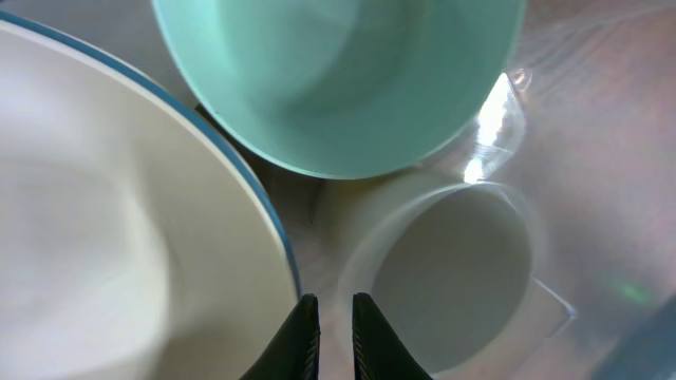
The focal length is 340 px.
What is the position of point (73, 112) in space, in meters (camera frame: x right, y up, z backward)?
(-0.085, 0.025, -0.108)

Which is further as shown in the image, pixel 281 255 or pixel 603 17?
pixel 603 17

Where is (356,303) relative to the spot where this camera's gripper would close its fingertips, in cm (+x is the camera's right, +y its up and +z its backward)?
(0.5, 0.6, 1.0)

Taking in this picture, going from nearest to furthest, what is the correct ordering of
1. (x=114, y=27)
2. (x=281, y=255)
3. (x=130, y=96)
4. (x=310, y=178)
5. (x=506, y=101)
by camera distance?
(x=130, y=96), (x=281, y=255), (x=114, y=27), (x=310, y=178), (x=506, y=101)

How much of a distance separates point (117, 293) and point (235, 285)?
5.6 centimetres

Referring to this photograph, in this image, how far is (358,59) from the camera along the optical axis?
150 millimetres

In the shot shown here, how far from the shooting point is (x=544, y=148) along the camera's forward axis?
0.233 metres

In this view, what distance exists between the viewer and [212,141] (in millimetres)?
101

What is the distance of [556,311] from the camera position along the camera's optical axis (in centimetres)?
29.4

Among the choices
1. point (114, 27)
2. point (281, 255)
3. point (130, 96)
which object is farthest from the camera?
point (114, 27)

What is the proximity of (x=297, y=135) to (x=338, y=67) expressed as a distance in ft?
0.127

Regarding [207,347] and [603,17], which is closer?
[207,347]

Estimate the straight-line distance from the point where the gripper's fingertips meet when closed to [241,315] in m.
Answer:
0.064

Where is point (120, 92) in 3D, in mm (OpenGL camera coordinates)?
(-61, 27, -94)

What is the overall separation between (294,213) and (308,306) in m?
0.109

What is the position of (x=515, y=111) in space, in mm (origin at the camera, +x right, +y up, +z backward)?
(112, 51, -216)

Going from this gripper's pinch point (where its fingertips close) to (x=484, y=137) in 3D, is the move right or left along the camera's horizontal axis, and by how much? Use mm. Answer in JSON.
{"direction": "right", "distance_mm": 92}

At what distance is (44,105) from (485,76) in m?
0.147

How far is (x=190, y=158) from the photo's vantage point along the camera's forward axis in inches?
4.27

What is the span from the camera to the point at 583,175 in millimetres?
253

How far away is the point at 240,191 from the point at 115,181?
6.2cm

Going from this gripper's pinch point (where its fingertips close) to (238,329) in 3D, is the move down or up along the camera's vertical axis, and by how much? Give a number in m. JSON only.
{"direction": "down", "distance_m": 0.026}

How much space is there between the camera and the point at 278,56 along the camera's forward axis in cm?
14.1

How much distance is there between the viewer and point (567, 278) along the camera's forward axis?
0.935ft

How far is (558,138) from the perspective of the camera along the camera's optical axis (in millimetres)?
235
